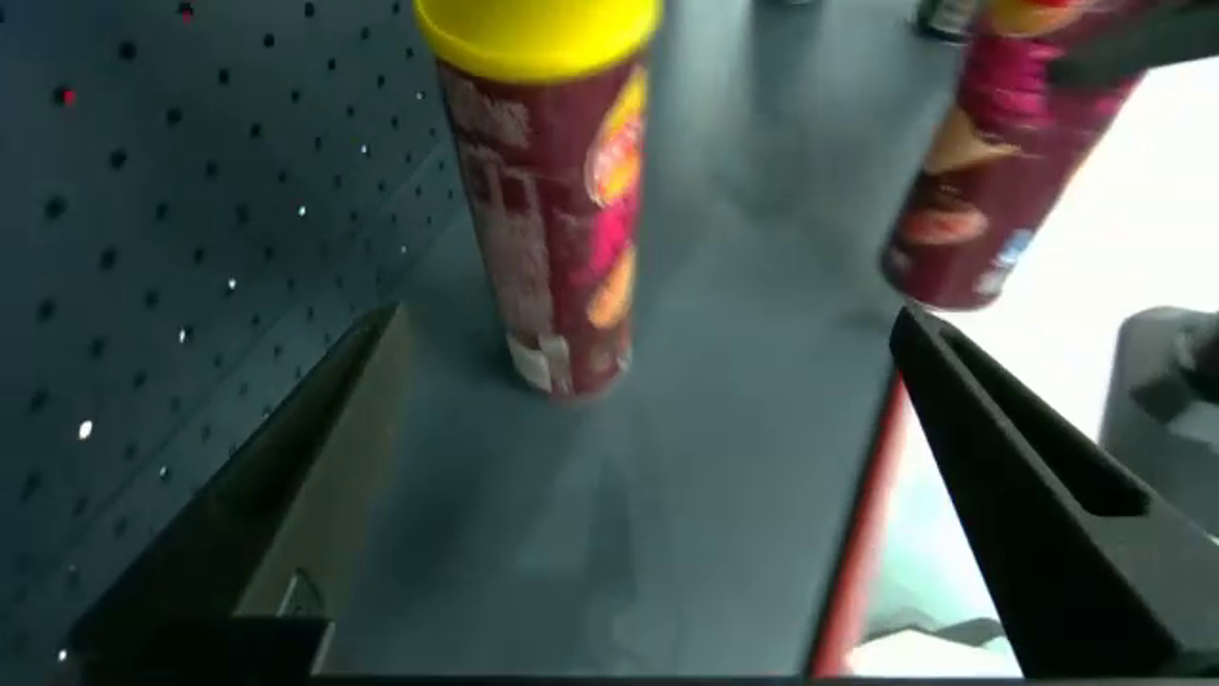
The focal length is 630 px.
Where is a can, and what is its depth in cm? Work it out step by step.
Position in the image: (1021, 130)
Opposite edges: (943, 120), (1069, 179)
Size in pixels = sqrt((1069 - 943)**2 + (179 - 120)**2) = 139 px
Actual size ~ 5.9 cm
Distance = focal length * actual size / size in pixels = 630 * 5.9 / 139 = 26.7 cm
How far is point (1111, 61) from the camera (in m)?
0.226
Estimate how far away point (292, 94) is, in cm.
26.8
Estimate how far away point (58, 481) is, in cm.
22.5
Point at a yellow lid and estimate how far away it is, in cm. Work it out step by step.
Position in the image: (519, 40)
Opposite edges: (429, 40), (646, 40)
Size in pixels = 646 - 429 = 217 px
Actual size ~ 6.0 cm
Distance = focal length * actual size / size in pixels = 630 * 6.0 / 217 = 17.4 cm
